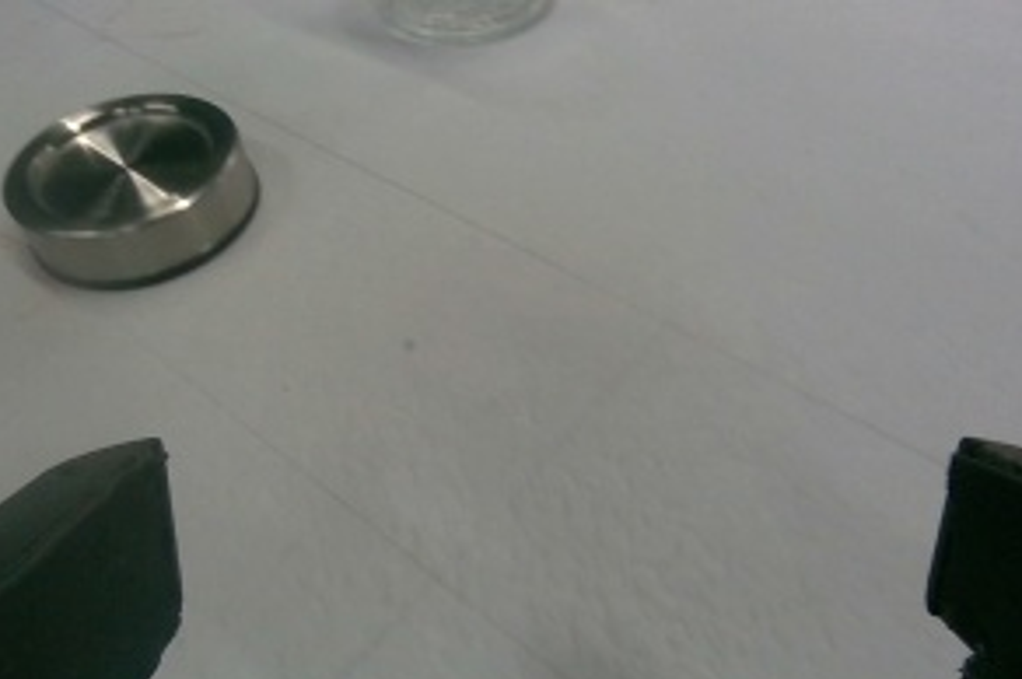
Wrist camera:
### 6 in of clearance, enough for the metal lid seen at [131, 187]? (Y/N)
Y

